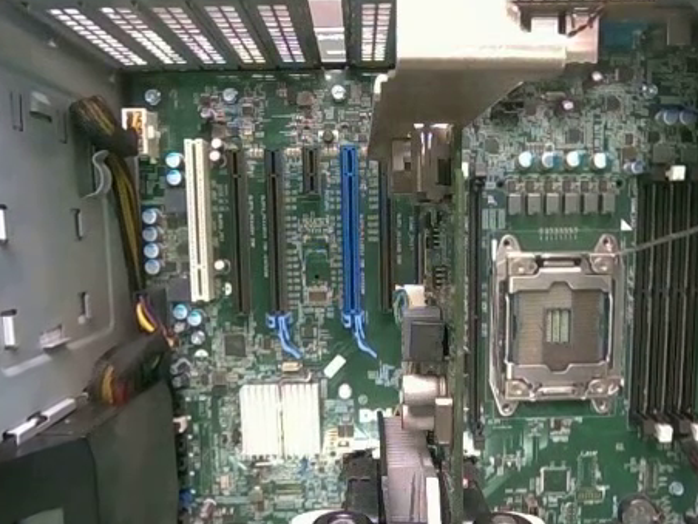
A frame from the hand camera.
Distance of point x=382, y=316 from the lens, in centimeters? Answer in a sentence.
Point x=382, y=316 appears at a camera distance of 33.9 cm.
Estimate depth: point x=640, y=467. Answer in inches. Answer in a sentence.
Seen from the camera, point x=640, y=467 lies at a depth of 13.4 in.
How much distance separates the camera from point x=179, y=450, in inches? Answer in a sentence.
Measured from the camera, point x=179, y=450 is 13.6 in away.
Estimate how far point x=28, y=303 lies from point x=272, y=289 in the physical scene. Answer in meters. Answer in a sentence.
distance from point x=272, y=289 to point x=28, y=303 is roughly 0.129 m
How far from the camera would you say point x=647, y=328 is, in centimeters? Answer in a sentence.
The camera is separated from point x=647, y=328 by 33.6 cm.
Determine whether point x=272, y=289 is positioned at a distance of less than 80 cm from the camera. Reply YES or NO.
YES
